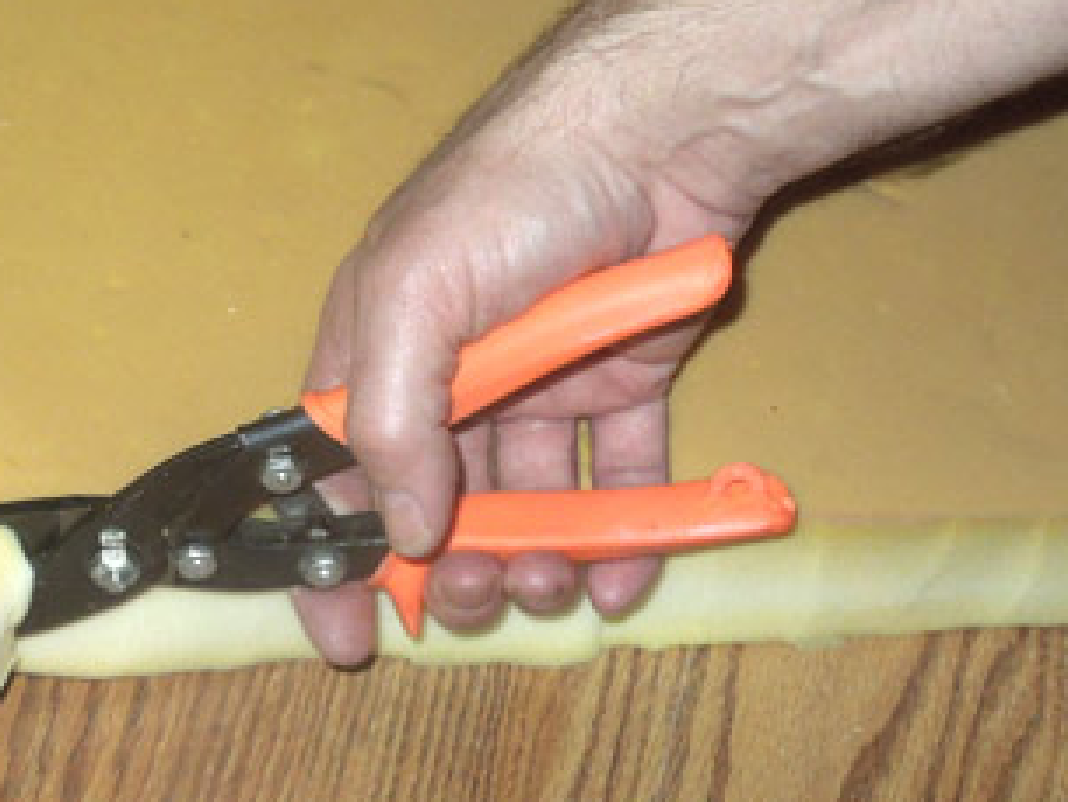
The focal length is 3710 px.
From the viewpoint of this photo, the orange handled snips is 86.6 centimeters away.
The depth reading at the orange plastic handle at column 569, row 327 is 83.4 centimeters.
